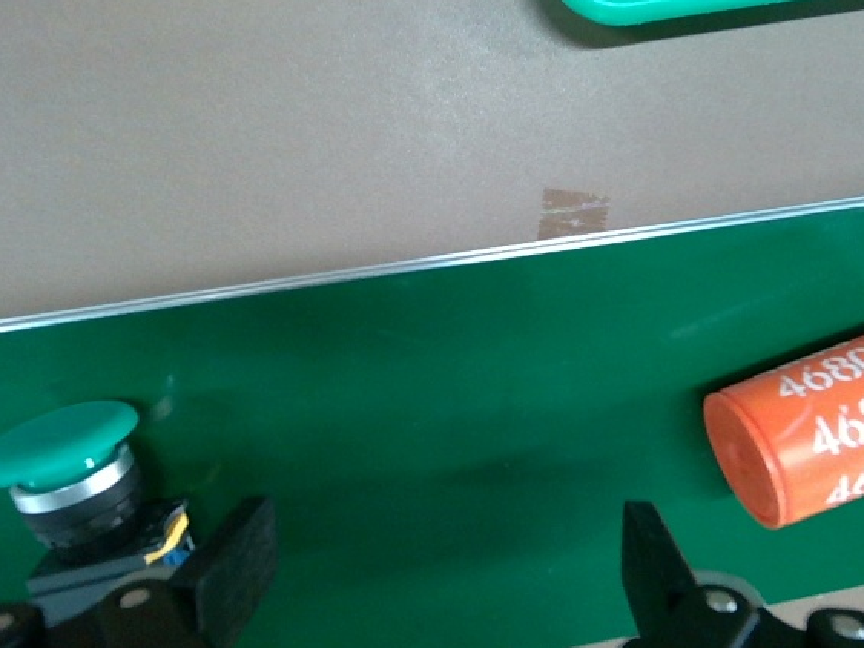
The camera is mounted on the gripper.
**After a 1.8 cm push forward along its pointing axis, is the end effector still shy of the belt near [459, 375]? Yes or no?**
Yes

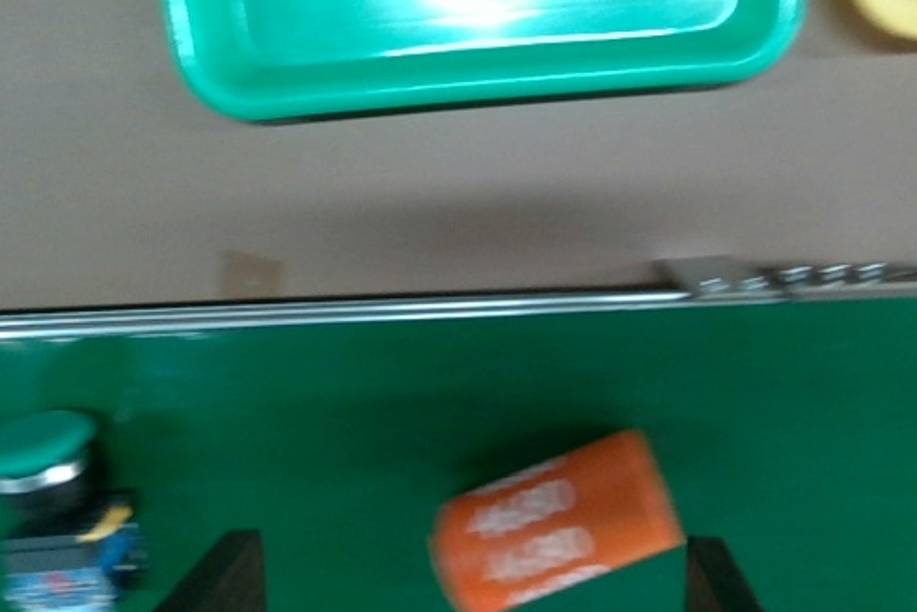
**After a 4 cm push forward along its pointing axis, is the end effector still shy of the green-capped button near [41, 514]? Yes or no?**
Yes

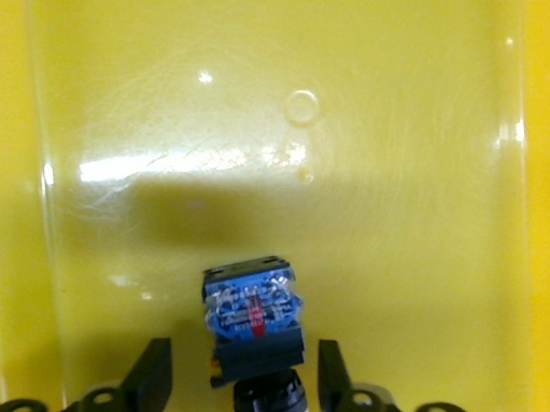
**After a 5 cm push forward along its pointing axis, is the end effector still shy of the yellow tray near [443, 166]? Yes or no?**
No

